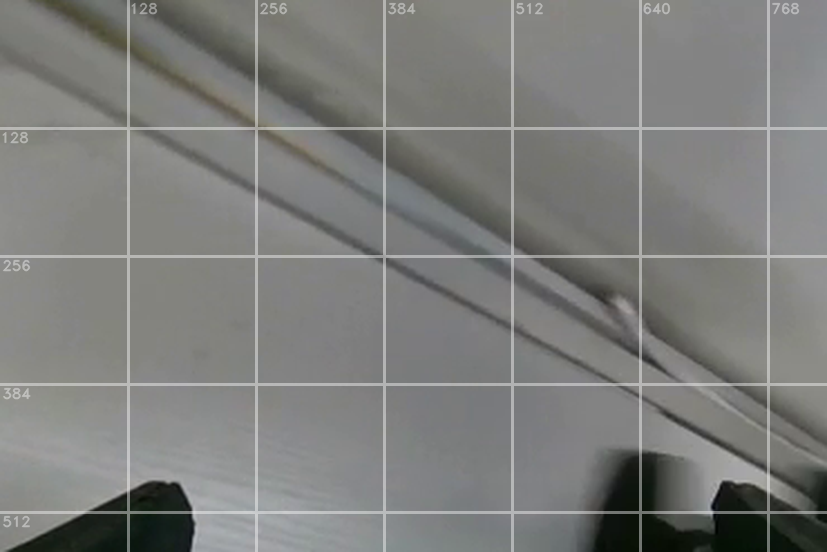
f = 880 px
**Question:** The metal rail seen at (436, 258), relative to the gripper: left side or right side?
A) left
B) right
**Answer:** A

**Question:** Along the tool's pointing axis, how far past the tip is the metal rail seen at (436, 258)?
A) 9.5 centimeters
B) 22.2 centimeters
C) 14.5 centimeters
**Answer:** B

